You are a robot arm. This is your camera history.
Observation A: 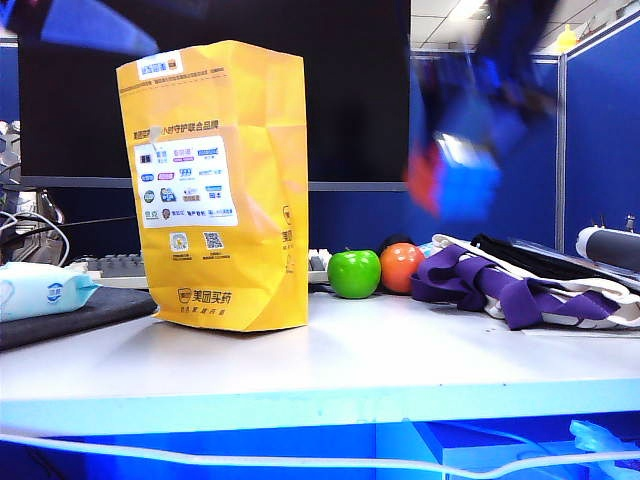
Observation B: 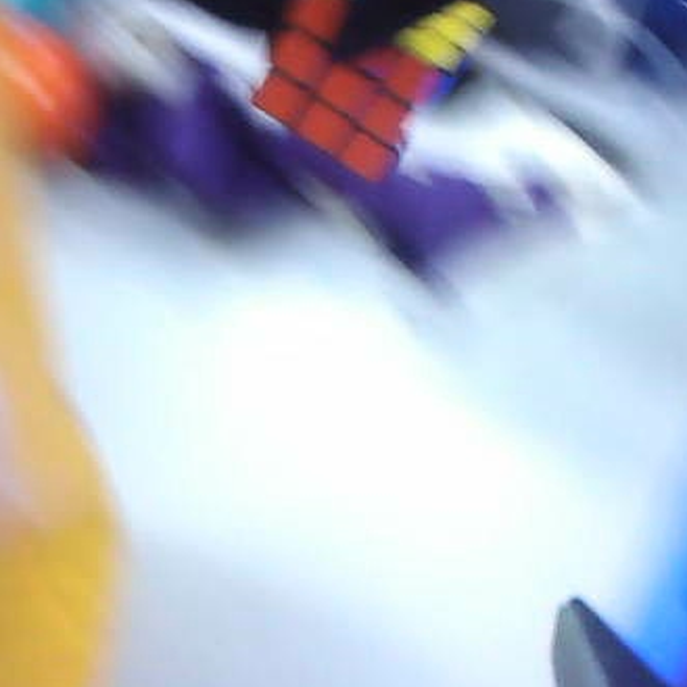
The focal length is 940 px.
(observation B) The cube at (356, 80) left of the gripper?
no
